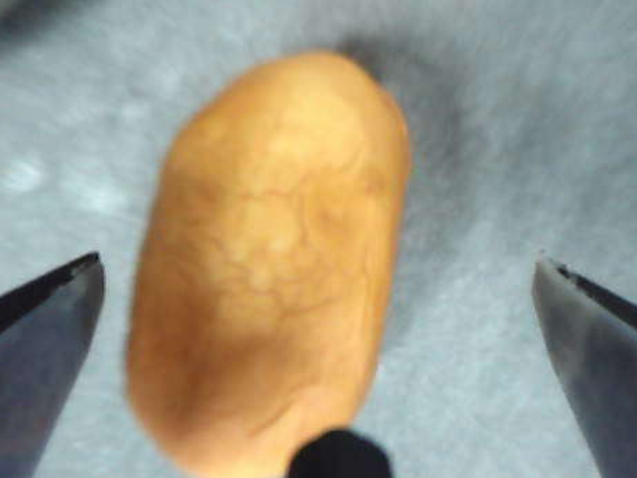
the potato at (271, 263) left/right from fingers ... 1.1 cm to the left
